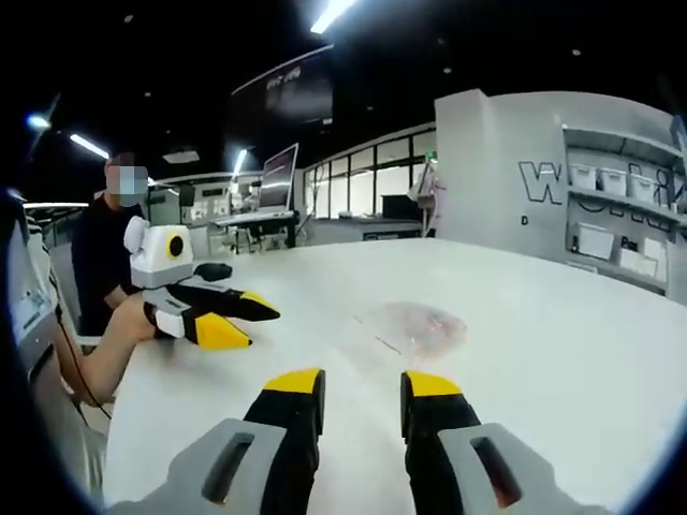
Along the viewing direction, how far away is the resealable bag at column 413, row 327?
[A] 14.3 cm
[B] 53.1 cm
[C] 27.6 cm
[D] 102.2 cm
C
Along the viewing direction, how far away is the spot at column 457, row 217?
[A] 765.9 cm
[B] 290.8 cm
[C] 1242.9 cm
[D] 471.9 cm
B
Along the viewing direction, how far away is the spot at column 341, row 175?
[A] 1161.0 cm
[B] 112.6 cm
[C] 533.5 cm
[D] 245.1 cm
C
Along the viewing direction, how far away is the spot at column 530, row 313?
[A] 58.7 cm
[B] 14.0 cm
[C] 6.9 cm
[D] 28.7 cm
D
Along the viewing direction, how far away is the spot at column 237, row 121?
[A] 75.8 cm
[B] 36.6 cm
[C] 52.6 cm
A
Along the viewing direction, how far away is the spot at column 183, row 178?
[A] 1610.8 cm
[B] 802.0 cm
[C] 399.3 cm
C
